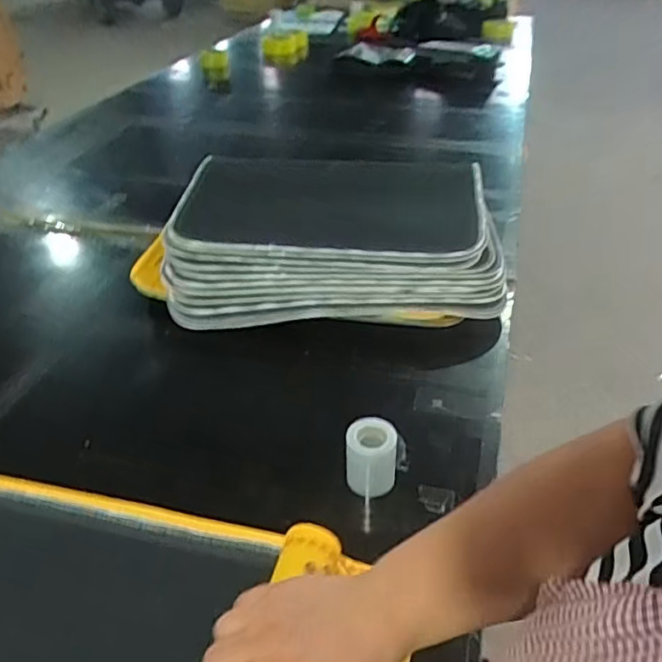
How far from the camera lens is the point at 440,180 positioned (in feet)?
3.344

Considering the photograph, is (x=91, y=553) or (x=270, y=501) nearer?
(x=91, y=553)

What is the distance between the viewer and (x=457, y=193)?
1028mm

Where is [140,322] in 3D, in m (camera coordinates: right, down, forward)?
(-0.287, -0.012, 0.901)

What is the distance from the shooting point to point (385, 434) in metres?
0.625

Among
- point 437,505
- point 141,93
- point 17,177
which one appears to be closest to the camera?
point 437,505

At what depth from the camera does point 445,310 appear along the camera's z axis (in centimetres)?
84.6

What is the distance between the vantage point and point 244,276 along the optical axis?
0.892 m

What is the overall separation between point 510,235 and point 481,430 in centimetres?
53.7

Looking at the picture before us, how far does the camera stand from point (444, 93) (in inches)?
79.91

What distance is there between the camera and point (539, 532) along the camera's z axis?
0.384 metres

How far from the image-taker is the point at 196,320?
85.7cm

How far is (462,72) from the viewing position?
2.137 meters

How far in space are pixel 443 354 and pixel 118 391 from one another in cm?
44.4

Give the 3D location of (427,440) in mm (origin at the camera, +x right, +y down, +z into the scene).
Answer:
(114, 129, 704)

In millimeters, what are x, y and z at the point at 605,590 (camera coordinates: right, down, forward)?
(117, 110, 254)

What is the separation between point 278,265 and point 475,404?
13.84 inches

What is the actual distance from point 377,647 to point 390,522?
0.806 ft

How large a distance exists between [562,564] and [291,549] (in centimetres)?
20.2

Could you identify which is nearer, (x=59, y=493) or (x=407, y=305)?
(x=59, y=493)

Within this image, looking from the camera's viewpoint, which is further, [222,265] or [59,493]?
[222,265]

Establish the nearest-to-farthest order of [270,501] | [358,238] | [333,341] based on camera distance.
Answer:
[270,501] < [333,341] < [358,238]

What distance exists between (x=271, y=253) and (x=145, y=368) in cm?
25.3
